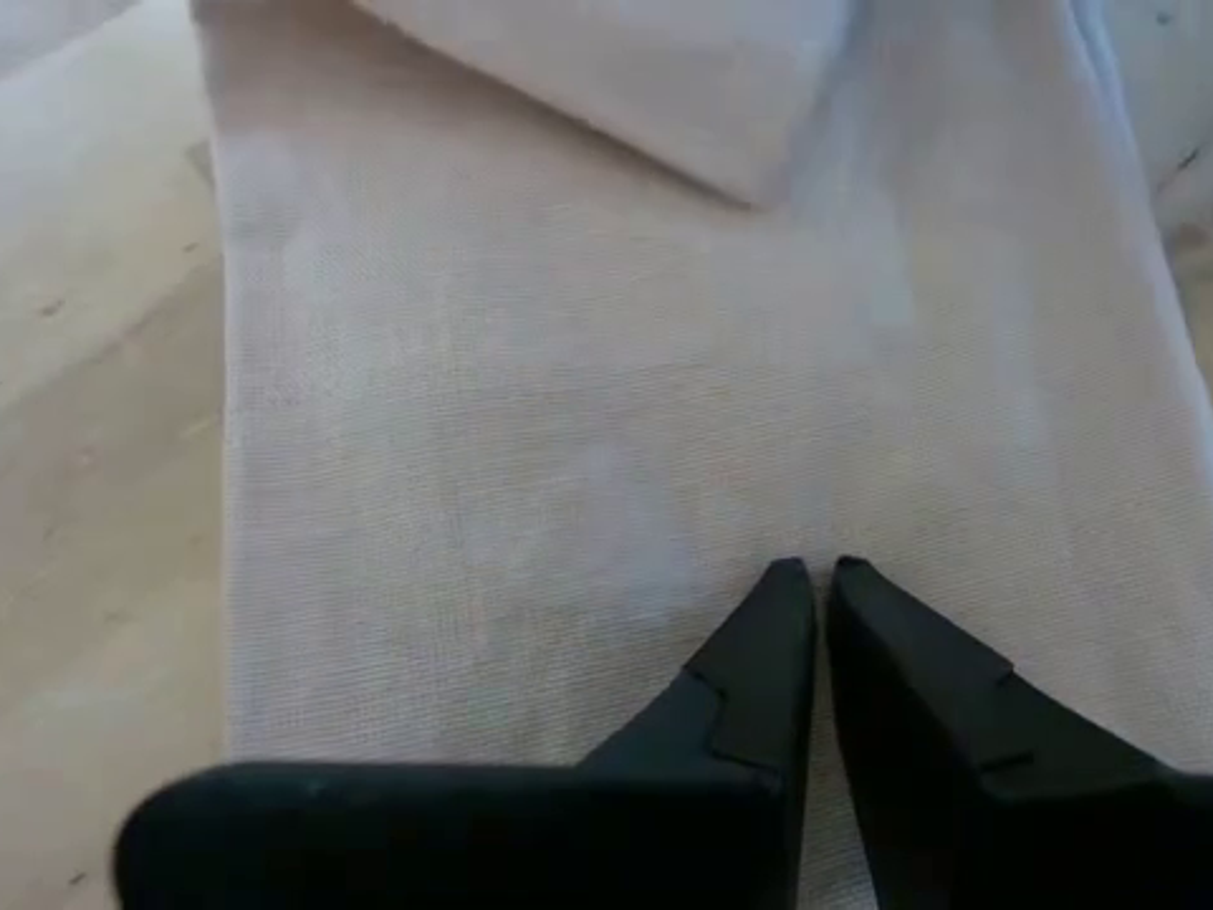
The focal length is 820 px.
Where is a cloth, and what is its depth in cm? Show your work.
Position in the image: (605, 388)
Edge pixels: (228, 385), (1201, 385)
Size in the image = 1201 - 228 = 973 px
Physical size ≈ 13.3 cm
Depth = focal length * physical size / size in the image = 820 * 13.3 / 973 = 11.2 cm
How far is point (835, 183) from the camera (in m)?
0.12
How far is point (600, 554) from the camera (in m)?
0.11
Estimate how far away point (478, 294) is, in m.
0.11
